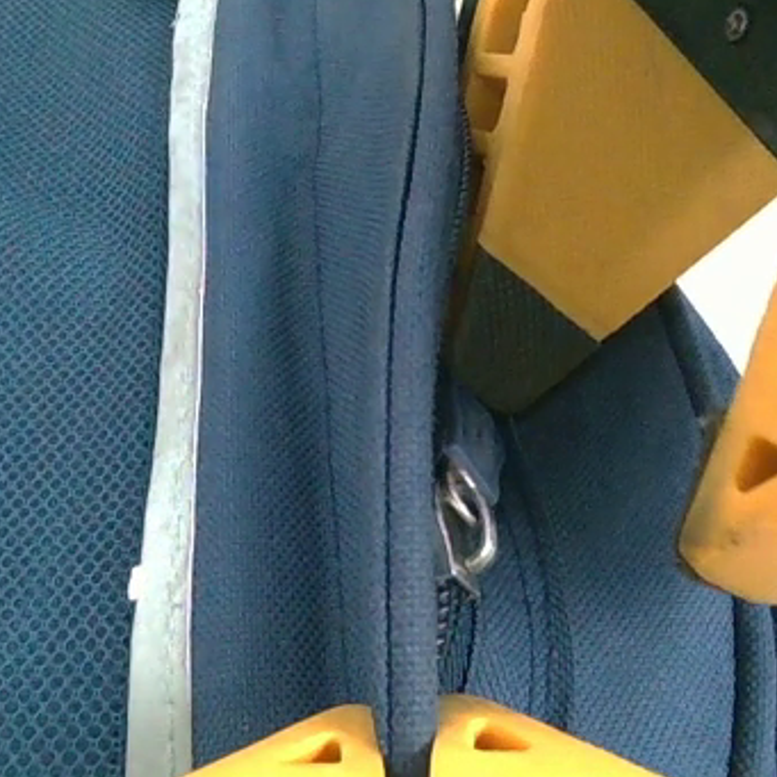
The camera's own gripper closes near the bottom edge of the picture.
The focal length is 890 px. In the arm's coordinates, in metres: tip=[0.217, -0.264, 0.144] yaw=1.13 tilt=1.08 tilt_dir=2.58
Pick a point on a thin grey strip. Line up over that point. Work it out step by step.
Thin grey strip: at (158, 741)
Where the gripper would land: (401, 739)
Gap right in the image ~ -0.026 m
Gap up in the image ~ 0.003 m
Image right, in the arm's axes = (cos(yaw), sin(yaw)) = (cos(1.13), sin(1.13)) = (0.427, 0.904)
Image up, in the arm's axes = (-sin(yaw), cos(yaw)) = (-0.904, 0.427)
Move = gap right * image right + gap up * image up = -0.026 * (0.427, 0.904) + 0.003 * (-0.904, 0.427) = (-0.014, -0.022) m
Goal = tip + move = (0.217, -0.264) + (-0.014, -0.022) = (0.203, -0.286) m
Length of the move = sqrt((-0.014)**2 + (-0.022)**2) = 0.026 m
Lined up before the move (within 0.02 m)? 0.026 >= 0.02, so no
